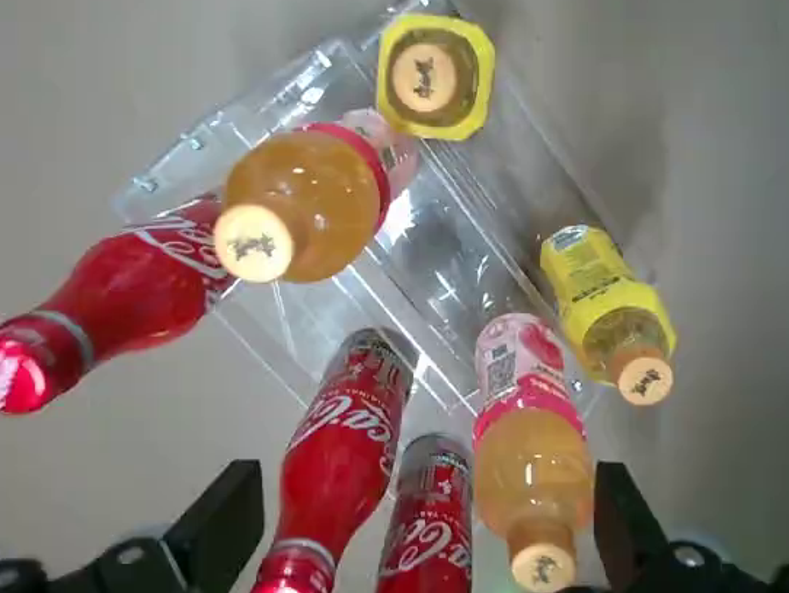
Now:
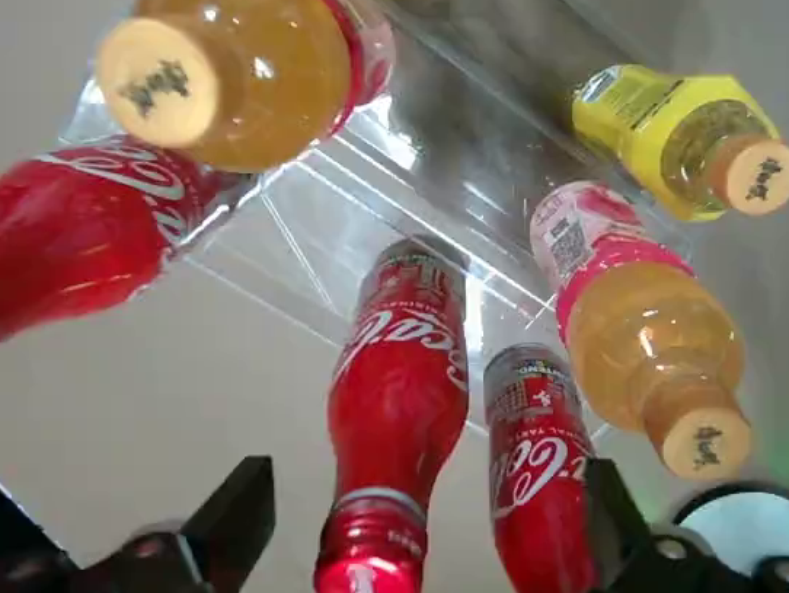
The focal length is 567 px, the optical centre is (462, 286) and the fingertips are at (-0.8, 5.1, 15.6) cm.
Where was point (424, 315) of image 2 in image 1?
[375, 409]
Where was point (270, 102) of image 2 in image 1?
[321, 246]
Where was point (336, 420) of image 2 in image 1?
[288, 478]
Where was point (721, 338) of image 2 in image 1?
[580, 494]
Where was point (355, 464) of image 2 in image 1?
[296, 518]
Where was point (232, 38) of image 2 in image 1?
[303, 204]
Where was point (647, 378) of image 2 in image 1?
[520, 505]
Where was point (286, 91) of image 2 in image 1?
[333, 237]
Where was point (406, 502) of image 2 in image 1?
[325, 555]
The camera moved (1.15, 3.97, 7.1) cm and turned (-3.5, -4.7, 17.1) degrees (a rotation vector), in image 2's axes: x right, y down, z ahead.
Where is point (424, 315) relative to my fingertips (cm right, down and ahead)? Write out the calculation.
Same point in image 1: (375, 409)
Lens distortion: small
Corrected for the turn = (375, 409) rotated by (3.5, 4.7, -17.1) degrees = (456, 386)
Parallax in y = 386 − 315 = 71 px
Pixels from centre = 386 − 286 = 100 px
Depth = (focal length × move down − pixels from centre × move ahead) ÷ parallax = (567 × 3.97 − 100 × 7.1) ÷ 71 = (2250.99 − 710) ÷ 71 = 1540.99 ÷ 71 = 21.7 cm
Right of the camera = (x − centre x) × depth ÷ focal length = (424 − 462) × 21.7 ÷ 567 = -1.5 cm
Down from the camera = (y − centre y) × depth ÷ focal length = (315 − 286) × 21.7 ÷ 567 = 1.1 cm
Offset = (right, down, depth) − fingertips = (-1.5, 1.1, 21.7) − (-0.8, 5.1, 15.6) = (-0.7, -4.0, 6.1) cm
Between the fingers? no
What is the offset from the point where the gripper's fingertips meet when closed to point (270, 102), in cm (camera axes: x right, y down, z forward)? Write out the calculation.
Same point in image 1: (321, 246)
Lens distortion: small
Corrected for the turn = (321, 246) rotated by (3.5, 4.7, -17.1) degrees = (358, 248)
Parallax in y = 248 − 102 = 146 px
Pixels from centre = 248 − 286 = -38 px
Depth = (focal length × move down − pixels from centre × move ahead) ÷ parallax = (567 × 3.97 − (-38) × 7.1) ÷ 146 = (2250.99 − (-269.8)) ÷ 146 = 2520.79 ÷ 146 = 17.3 cm
Right of the camera = (x − centre x) × depth ÷ focal length = (270 − 462) × 17.3 ÷ 567 = -5.9 cm
Down from the camera = (y − centre y) × depth ÷ focal length = (102 − 286) × 17.3 ÷ 567 = -5.6 cm
Offset = (right, down, depth) − fingertips = (-5.9, -5.6, 17.3) − (-0.8, 5.1, 15.6) = (-5.1, -10.7, 1.7) cm
Between the fingers? no
